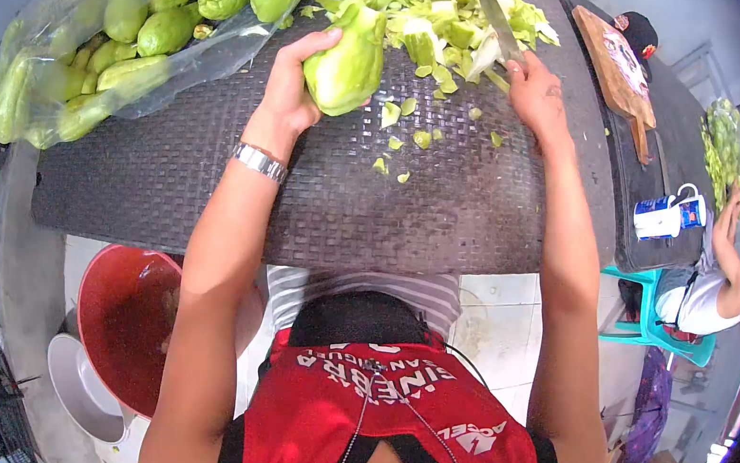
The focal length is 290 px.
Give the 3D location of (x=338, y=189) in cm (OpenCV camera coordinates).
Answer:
(-4.0, -5.4, 37.3)

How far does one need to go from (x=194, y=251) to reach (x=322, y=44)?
261 millimetres

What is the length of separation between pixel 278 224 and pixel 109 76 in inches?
14.27

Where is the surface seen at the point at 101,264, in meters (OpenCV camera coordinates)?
(-0.576, 0.086, 0.433)

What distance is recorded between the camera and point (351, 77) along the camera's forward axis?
0.864ft

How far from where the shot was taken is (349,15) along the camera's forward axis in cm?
27.2

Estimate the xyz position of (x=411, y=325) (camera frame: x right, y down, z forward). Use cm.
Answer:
(7.5, 16.8, 50.3)

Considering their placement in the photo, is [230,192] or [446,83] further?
[446,83]

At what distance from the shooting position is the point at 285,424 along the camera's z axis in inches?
7.37

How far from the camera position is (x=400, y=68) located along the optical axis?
0.40m

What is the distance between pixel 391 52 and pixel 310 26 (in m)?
0.14

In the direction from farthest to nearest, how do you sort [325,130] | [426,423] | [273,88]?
[325,130] > [273,88] > [426,423]

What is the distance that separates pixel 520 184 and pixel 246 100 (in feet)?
1.40

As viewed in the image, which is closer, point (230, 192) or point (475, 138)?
point (230, 192)

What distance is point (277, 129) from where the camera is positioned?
289 millimetres

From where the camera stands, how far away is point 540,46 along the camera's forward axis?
427 millimetres

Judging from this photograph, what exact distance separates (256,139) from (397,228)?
20.3 cm

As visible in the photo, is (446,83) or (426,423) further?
(446,83)

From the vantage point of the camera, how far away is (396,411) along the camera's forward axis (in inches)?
9.07

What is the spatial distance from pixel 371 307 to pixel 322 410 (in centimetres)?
30.6

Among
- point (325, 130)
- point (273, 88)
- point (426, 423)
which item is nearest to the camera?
point (426, 423)

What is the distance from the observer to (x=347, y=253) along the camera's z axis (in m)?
0.37

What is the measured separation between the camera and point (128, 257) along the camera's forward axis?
0.46 meters
